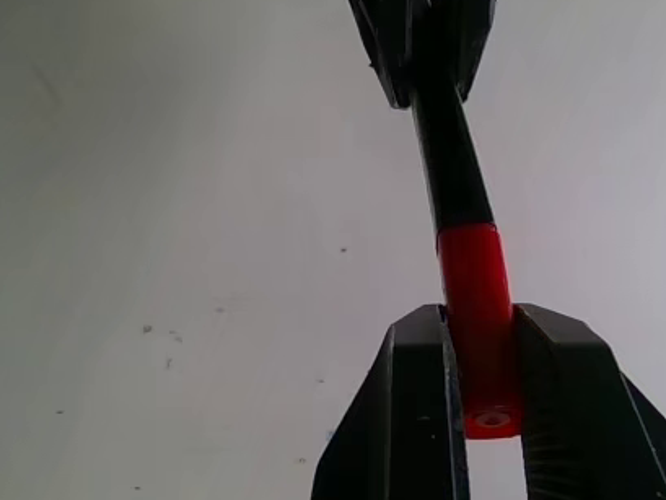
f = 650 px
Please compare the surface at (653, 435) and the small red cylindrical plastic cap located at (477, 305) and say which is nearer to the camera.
The surface at (653, 435).

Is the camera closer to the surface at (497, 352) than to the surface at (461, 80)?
Yes.

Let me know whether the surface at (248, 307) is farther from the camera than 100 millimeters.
Yes.

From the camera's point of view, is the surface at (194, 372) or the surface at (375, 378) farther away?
The surface at (194, 372).

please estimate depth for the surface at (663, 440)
64 millimeters.

